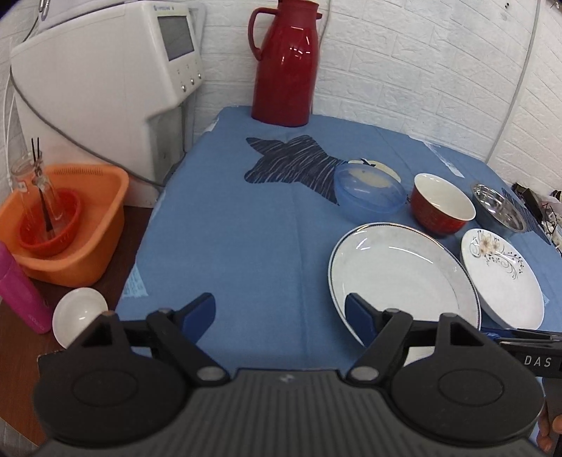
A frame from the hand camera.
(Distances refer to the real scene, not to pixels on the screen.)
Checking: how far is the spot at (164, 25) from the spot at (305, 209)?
42.7 cm

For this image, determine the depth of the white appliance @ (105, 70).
31.8 cm

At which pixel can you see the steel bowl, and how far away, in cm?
(499, 207), 41.2 cm

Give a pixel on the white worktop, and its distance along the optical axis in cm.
White worktop not visible

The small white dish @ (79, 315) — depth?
31.6 cm

